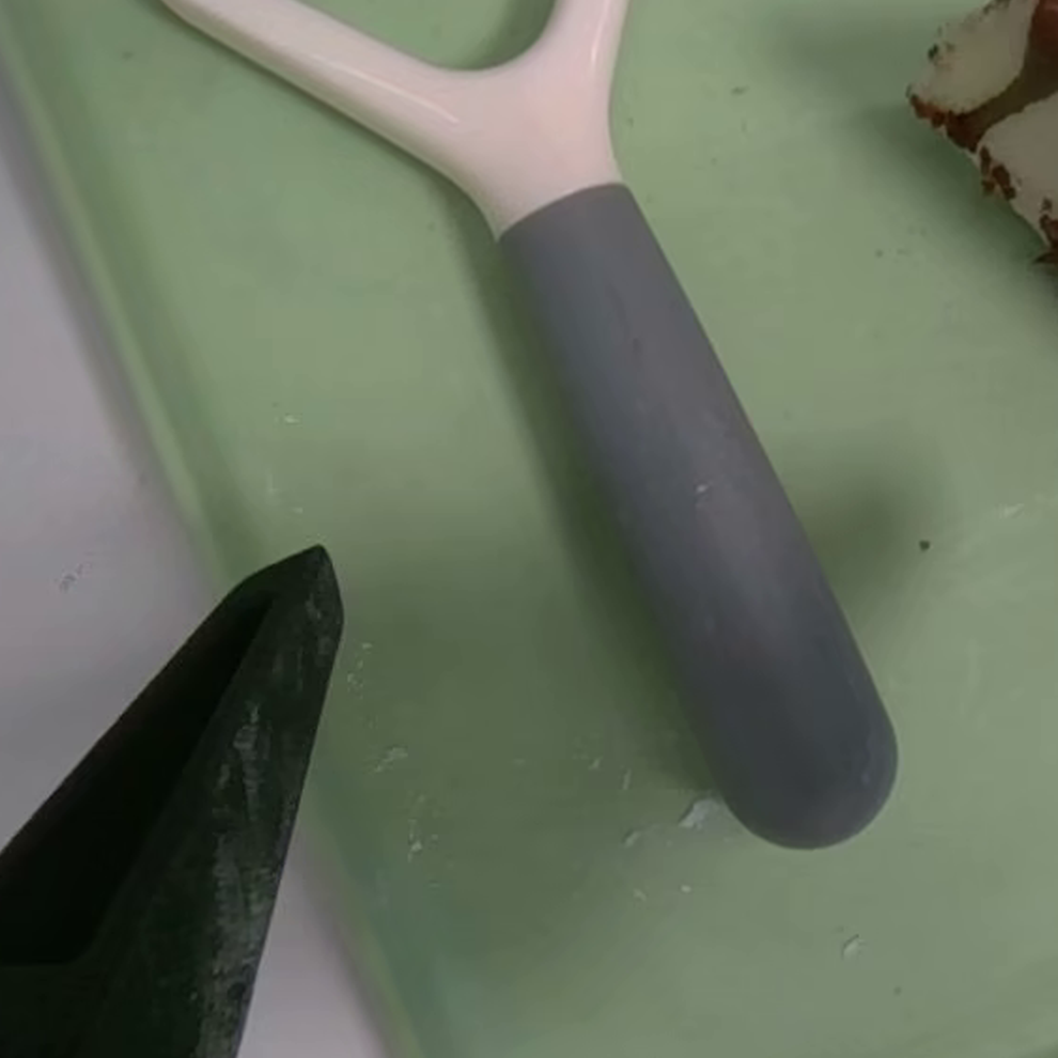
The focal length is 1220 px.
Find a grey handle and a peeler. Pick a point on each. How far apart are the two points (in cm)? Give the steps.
Grey handle: pixel (763, 654), depth: about 14.7 cm
Peeler: pixel (506, 128), depth: about 14.4 cm
Difference across the image: about 7.0 cm
Depth difference = 14.7 - 14.4 = 0.3 cm
Straight-line distance = sqrt(difference across the image^2 + depth difference^2) = sqrt(7.0^2 + 0.3^2) = 7.0 cm
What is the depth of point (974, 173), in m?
0.16
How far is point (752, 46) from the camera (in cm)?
15.7
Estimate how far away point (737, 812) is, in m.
0.16
